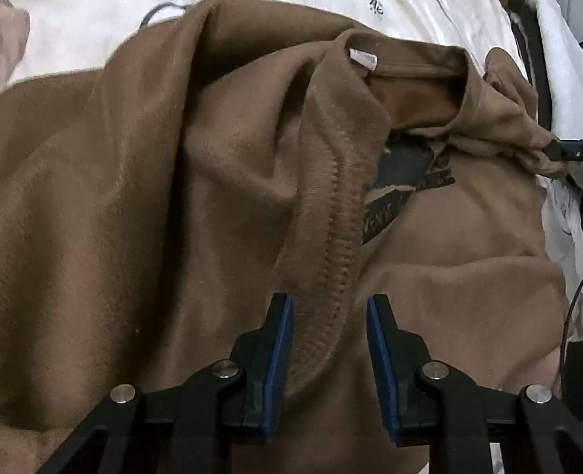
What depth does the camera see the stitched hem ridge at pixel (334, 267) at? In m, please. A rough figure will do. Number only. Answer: 0.12
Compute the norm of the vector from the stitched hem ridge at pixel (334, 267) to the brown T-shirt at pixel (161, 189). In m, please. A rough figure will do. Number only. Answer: 0.07
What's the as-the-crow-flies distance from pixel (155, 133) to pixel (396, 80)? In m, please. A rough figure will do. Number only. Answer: 0.15
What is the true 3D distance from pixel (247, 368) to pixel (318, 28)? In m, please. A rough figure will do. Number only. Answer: 0.16
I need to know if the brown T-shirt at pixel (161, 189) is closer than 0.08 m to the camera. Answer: no
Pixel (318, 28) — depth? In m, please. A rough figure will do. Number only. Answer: 0.16
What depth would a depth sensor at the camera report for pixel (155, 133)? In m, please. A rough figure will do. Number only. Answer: 0.11
